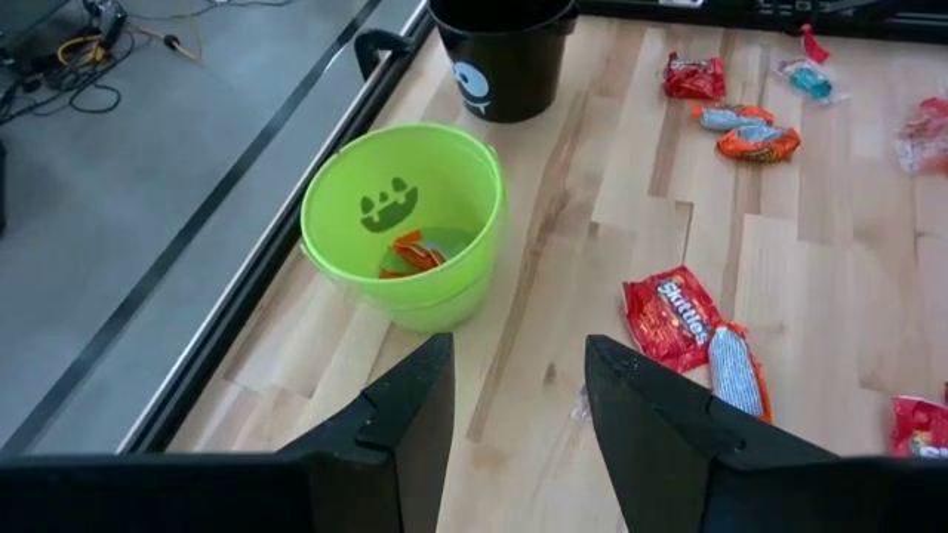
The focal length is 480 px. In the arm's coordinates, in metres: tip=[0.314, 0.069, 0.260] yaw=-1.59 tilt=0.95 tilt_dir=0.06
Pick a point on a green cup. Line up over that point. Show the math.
Green cup: pixel (412, 178)
Where the gripper would land: (538, 517)
Offset right in the picture ≈ -0.089 m
Offset up in the picture ≈ 0.258 m
Picture right, in the arm's axes = (cos(yaw), sin(yaw)) = (cos(-1.59), sin(-1.59)) = (-0.019, -1.000)
Picture up, in the arm's axes = (-sin(yaw), cos(yaw)) = (1.000, -0.019)
Move = offset right · picture right + offset up · picture up = -0.089 · (-0.019, -1.000) + 0.258 · (1.000, -0.019) = (0.260, 0.084) m
New position = tip + move = (0.314, 0.069) + (0.260, 0.084) = (0.574, 0.153) m
Distance to move = √(0.260² + 0.084²) = 0.273 m
Lined up to begin with (within 0.02 m)? 0.273 ≥ 0.02, so no
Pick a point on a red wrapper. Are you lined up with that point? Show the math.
Red wrapper: pixel (673, 313)
Where the gripper would land: (538, 517)
Offset right in the picture ≈ 0.118 m
Offset up in the picture ≈ 0.143 m
Picture right, in the arm's axes = (cos(yaw), sin(yaw)) = (cos(-1.59), sin(-1.59)) = (-0.019, -1.000)
Picture up, in the arm's axes = (-sin(yaw), cos(yaw)) = (1.000, -0.019)
Move = offset right · picture right + offset up · picture up = 0.118 · (-0.019, -1.000) + 0.143 · (1.000, -0.019) = (0.141, -0.121) m
New position = tip + move = (0.314, 0.069) + (0.141, -0.121) = (0.455, -0.052) m
Distance to move = √(0.141² + (-0.121)²) = 0.186 m
Lined up (within 0.02 m)? 0.186 ≥ 0.02, so no
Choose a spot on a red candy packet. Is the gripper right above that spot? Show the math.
Red candy packet: pixel (920, 431)
Where the gripper would land: (538, 517)
Offset right in the picture ≈ 0.255 m
Offset up in the picture ≈ 0.044 m
Picture right, in the arm's axes = (cos(yaw), sin(yaw)) = (cos(-1.59), sin(-1.59)) = (-0.019, -1.000)
Picture up, in the arm's axes = (-sin(yaw), cos(yaw)) = (1.000, -0.019)
Move = offset right · picture right + offset up · picture up = 0.255 · (-0.019, -1.000) + 0.044 · (1.000, -0.019) = (0.039, -0.256) m
New position = tip + move = (0.314, 0.069) + (0.039, -0.256) = (0.353, -0.187) m
Distance to move = √(0.039² + (-0.256)²) = 0.259 m
Lined up (within 0.02 m)? 0.259 ≥ 0.02, so no
